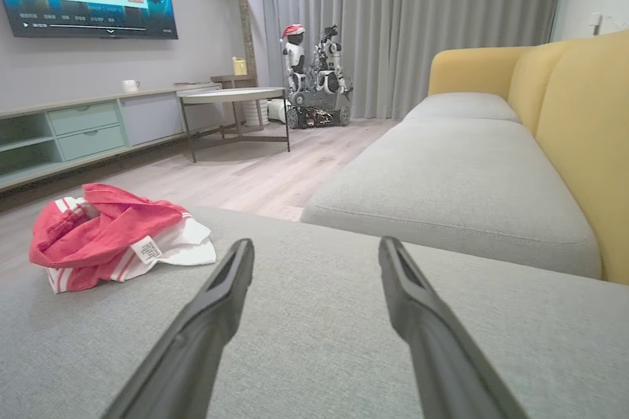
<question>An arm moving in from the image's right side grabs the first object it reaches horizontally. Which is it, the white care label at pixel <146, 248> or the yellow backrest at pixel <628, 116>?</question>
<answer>the yellow backrest</answer>
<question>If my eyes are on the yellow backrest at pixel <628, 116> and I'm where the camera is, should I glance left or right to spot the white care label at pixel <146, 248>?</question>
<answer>left</answer>
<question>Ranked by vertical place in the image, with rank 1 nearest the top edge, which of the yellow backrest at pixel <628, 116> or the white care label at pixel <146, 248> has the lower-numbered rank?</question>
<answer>the yellow backrest</answer>
